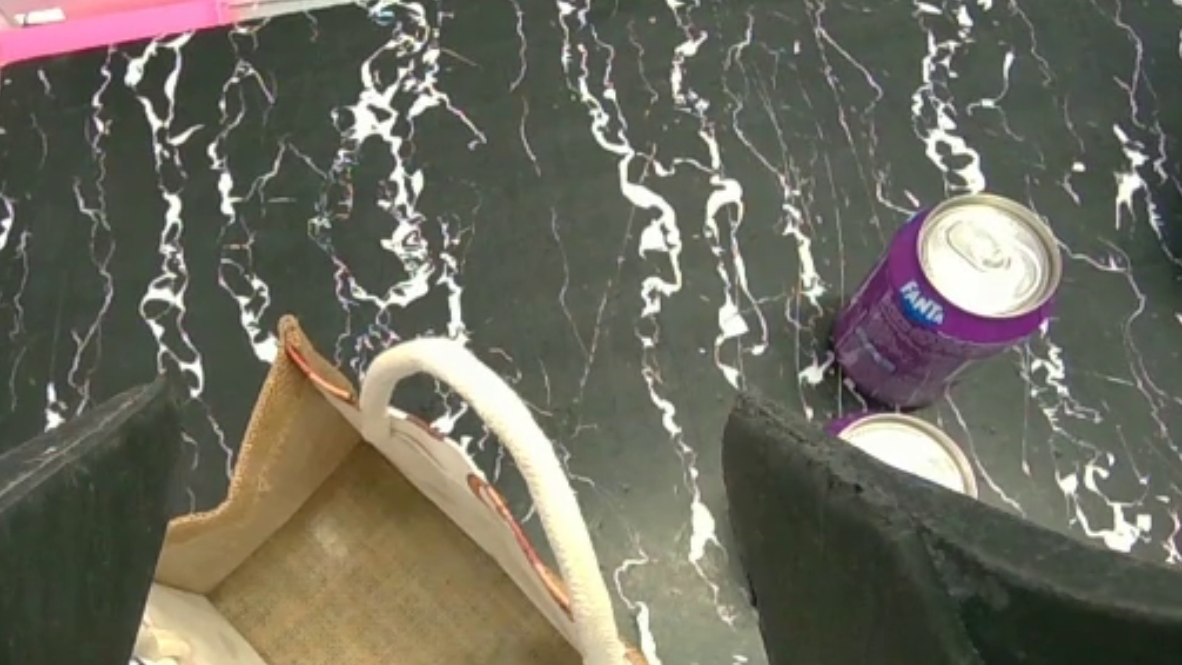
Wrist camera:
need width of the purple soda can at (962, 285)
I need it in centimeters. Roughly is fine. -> 6
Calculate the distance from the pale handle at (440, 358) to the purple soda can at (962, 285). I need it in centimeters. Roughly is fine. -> 24
